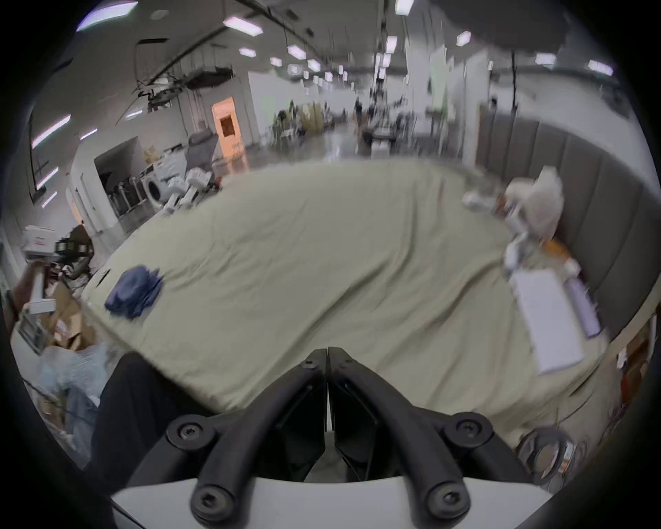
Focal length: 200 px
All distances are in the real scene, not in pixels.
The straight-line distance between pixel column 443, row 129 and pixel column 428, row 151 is 0.62 m.
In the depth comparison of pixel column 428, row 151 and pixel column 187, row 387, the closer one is pixel column 187, row 387.
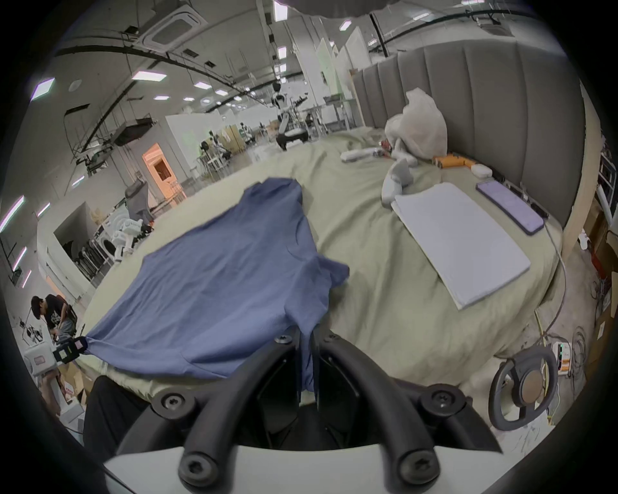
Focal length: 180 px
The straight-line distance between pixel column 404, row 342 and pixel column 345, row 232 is 0.19 m.
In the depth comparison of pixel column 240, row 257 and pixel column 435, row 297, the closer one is pixel column 435, row 297.
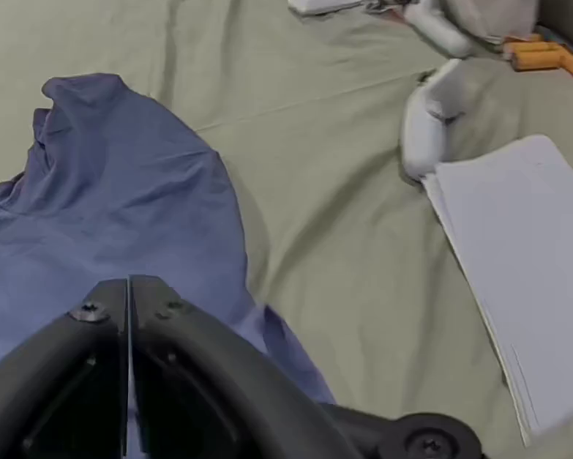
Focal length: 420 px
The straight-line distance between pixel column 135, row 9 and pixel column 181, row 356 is 0.60 m.
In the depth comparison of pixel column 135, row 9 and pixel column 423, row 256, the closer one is pixel column 423, row 256.
